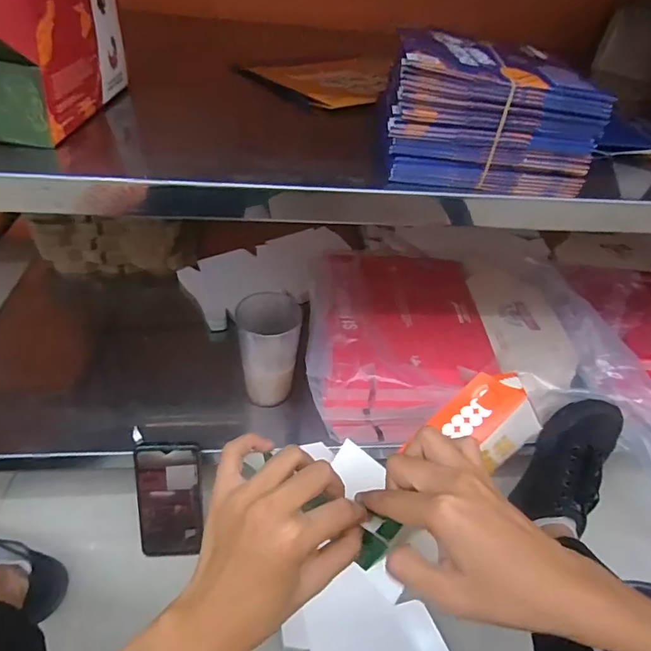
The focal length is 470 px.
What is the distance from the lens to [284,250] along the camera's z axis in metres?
0.92

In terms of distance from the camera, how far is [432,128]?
0.36m

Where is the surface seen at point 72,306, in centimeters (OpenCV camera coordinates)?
(-38.0, -2.9, 71.7)

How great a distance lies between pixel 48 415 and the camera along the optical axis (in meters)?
0.68

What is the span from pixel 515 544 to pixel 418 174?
27.8 cm

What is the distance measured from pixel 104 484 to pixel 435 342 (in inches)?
20.70

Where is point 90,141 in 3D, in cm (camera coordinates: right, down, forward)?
(-21.2, -16.6, 42.7)

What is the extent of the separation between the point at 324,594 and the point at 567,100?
0.57m

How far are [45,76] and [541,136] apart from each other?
14.69 inches

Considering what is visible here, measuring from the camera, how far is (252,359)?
1.970ft

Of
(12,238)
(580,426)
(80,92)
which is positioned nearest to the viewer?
(80,92)

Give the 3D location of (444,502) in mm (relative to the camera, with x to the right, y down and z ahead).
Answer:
(62, 92, 242)

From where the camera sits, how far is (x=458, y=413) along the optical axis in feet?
1.03

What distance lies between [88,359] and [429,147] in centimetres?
60.5

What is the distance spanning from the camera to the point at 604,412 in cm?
58.5

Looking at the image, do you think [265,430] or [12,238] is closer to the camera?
[265,430]

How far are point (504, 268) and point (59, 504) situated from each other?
2.453ft

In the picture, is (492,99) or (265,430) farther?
(265,430)

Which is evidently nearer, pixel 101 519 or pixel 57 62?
pixel 57 62

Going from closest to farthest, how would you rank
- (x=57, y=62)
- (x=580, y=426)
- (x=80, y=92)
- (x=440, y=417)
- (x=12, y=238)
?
(x=440, y=417) < (x=57, y=62) < (x=80, y=92) < (x=580, y=426) < (x=12, y=238)

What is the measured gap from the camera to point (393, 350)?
615 millimetres

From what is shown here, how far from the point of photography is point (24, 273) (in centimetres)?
79.3

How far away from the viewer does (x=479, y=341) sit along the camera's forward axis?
0.65 metres
